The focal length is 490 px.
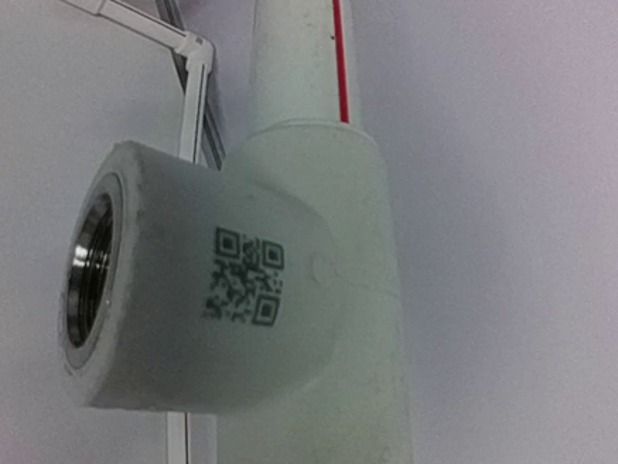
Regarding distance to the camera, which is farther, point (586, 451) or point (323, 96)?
point (586, 451)

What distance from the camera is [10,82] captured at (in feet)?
1.378

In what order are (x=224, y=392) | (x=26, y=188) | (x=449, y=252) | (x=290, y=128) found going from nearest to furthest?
(x=224, y=392) < (x=290, y=128) < (x=26, y=188) < (x=449, y=252)

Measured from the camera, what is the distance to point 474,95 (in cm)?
43.9

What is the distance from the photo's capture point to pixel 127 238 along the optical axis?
5.1 cm

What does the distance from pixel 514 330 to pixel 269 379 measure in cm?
41.7

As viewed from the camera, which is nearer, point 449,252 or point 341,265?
point 341,265

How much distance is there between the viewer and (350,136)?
3.46 inches

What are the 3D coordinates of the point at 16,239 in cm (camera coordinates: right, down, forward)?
(-26.7, 0.4, 39.1)

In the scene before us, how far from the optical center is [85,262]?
0.067m

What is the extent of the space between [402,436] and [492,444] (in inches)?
16.33

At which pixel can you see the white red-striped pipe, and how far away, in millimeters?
(300, 44), 95 millimeters

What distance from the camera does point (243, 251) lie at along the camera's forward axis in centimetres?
6.0

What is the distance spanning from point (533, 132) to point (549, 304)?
0.160 m

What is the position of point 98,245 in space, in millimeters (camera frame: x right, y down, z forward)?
(-30, 2, 66)

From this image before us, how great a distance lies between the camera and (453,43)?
0.440 metres

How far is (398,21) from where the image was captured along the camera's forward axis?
46.8cm

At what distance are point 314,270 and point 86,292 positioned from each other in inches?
1.32
